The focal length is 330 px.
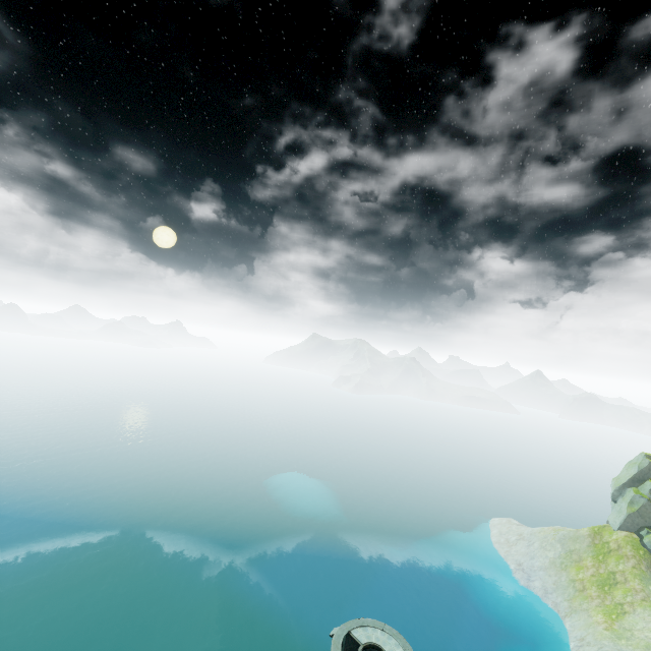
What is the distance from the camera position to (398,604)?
200ft

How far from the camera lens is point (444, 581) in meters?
64.7

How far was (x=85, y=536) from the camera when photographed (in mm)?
67188

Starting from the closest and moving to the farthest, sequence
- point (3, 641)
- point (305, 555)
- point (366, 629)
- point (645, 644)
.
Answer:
point (366, 629) < point (645, 644) < point (3, 641) < point (305, 555)

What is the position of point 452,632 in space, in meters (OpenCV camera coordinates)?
(21.33, 51.64, 54.81)

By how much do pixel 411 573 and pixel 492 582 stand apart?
595 inches

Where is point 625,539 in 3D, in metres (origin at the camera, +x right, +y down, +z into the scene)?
(52.54, 37.56, 57.09)

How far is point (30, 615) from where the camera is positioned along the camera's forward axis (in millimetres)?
52219

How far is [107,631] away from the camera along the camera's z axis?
4956cm

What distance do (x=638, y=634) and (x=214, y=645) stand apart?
61936 millimetres

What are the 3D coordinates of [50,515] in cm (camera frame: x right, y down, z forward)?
(-6123, 4222, 7244)

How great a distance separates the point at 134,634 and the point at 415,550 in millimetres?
54076

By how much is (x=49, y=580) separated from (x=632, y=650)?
91.5 metres

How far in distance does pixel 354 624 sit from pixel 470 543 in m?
58.5

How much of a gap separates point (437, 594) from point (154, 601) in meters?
51.8

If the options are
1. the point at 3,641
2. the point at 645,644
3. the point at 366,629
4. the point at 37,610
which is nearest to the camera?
the point at 366,629

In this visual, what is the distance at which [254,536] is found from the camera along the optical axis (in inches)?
3071

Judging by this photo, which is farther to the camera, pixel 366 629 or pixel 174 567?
pixel 174 567

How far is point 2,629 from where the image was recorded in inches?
1957

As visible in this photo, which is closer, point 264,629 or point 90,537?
point 264,629

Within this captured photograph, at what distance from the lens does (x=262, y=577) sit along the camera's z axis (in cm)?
6525

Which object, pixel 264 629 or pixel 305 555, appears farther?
pixel 305 555

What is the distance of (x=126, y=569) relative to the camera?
6247 centimetres
